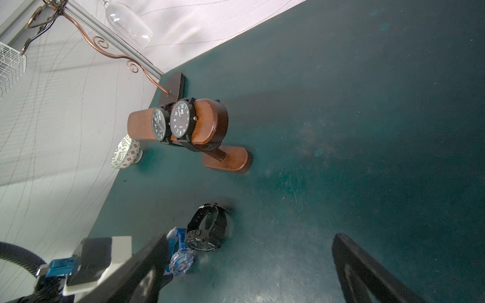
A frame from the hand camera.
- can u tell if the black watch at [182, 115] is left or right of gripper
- Left
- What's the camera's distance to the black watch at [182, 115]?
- 19.3 centimetres
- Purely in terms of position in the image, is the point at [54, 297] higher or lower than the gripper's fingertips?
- Lower
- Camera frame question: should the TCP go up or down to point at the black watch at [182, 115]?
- Up
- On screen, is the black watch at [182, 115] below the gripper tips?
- No
